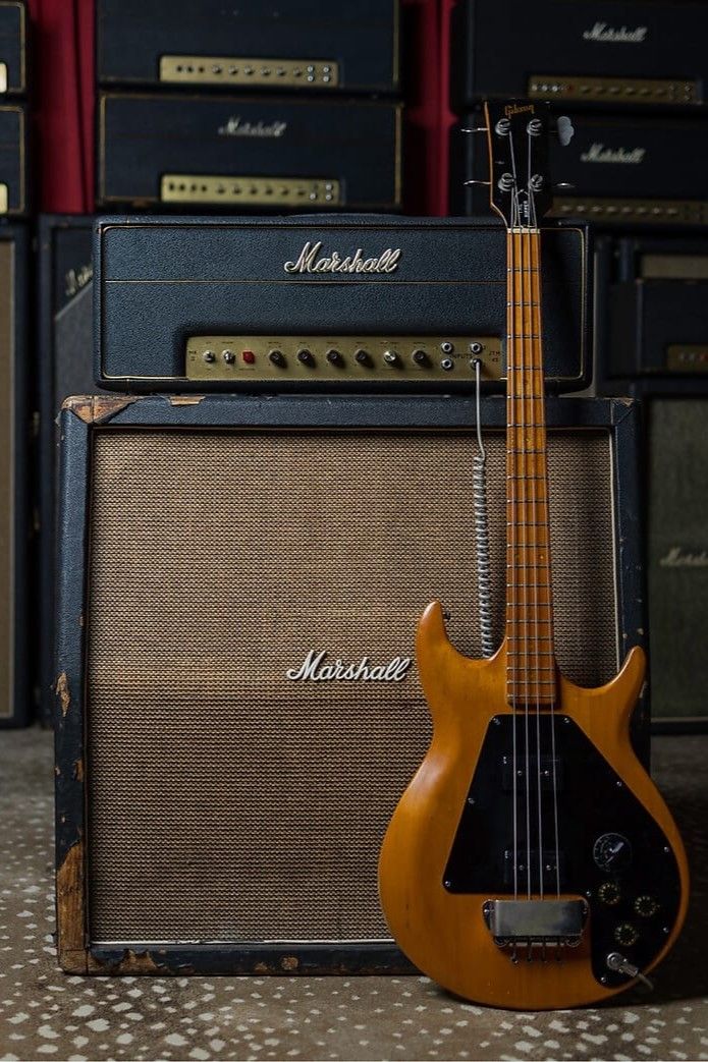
the gold control plate at (x=341, y=360) longest dimension:
0.42m
the gold control plate at (x=341, y=360) distance from lens:
2.76m
depth reading for the electric bass guitar at (x=527, y=739):
2.57m
the guitar string at (x=518, y=428) actual length:
0.98m
